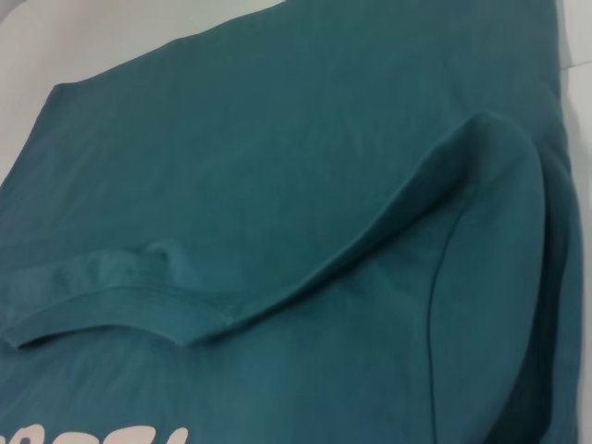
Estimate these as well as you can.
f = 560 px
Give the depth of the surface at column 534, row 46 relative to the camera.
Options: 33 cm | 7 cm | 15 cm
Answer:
33 cm
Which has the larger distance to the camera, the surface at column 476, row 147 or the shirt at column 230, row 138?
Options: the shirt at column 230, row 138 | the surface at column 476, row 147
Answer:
the shirt at column 230, row 138
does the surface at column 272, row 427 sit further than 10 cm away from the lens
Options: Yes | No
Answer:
Yes
